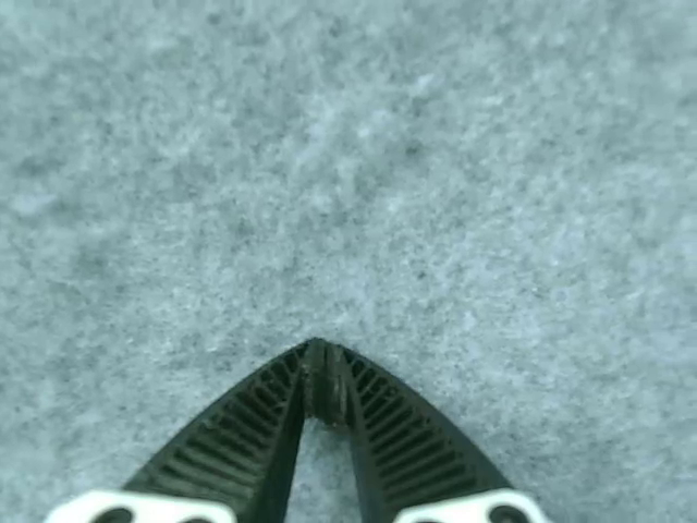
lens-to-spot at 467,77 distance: 9.7 cm.
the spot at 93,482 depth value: 12.5 cm.
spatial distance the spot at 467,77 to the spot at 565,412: 7.7 cm.
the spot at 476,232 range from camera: 10.5 cm.
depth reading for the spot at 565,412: 11.3 cm.
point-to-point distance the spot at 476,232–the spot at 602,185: 2.7 cm.
